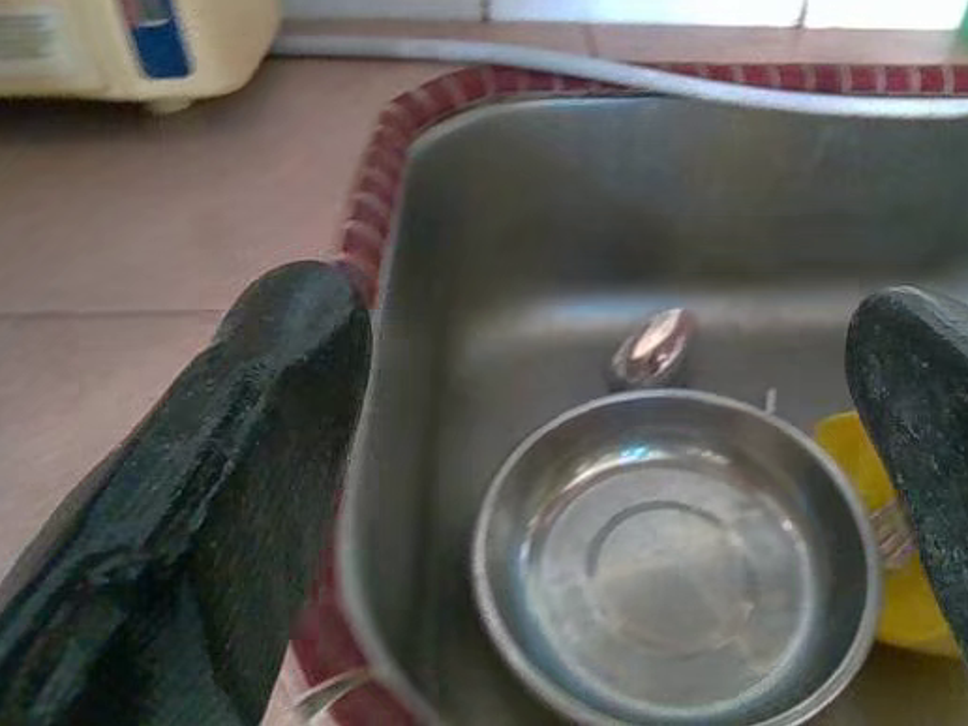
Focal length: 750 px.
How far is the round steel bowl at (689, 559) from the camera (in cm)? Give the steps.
Real size ~ 16.6 cm
Endpoints: (471, 559), (875, 559)
Size in pixels = 875 - 471 = 404 px
Depth = focal length * real size / size in pixels = 750 * 16.6 / 404 = 30.8 cm
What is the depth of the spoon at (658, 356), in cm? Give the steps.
Real size ~ 3.0 cm
Endpoints: (636, 334), (675, 373)
Size in pixels = sqrt((675 - 636)**2 + (373 - 334)**2) = 55 px
Depth = focal length * real size / size in pixels = 750 * 3.0 / 55 = 40.9 cm
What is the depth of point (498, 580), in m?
0.319
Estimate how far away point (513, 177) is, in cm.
39.3
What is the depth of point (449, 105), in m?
0.361
